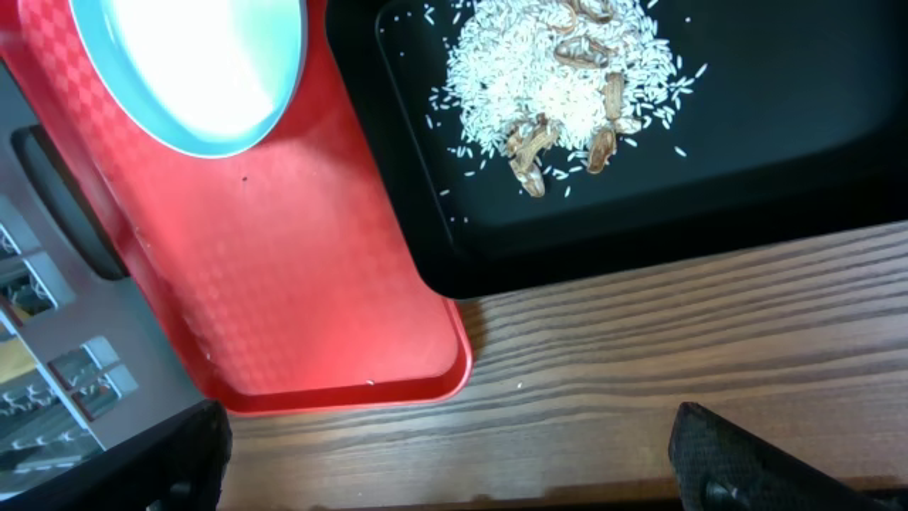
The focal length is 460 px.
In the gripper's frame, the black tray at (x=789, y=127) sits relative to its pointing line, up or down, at 0.03 m up.
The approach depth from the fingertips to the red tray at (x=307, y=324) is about 0.25 m.
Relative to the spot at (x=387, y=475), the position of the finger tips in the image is higher.
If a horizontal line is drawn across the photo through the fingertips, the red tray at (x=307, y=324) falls above it.
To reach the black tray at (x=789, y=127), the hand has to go right.
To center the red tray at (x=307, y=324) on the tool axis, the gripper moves 0.12 m left and 0.14 m down.
